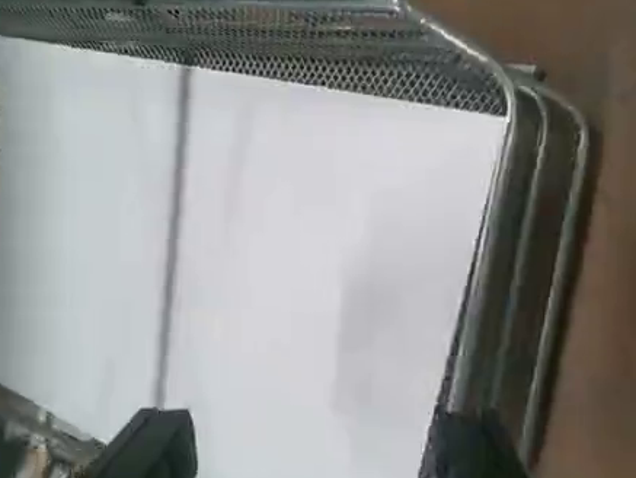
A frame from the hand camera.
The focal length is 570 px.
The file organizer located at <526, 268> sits 26.8 centimetres from the camera.
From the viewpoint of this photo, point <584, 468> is 34.2 centimetres away.
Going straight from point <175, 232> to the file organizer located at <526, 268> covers 17.3 centimetres.
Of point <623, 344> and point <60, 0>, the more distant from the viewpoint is point <623, 344>.
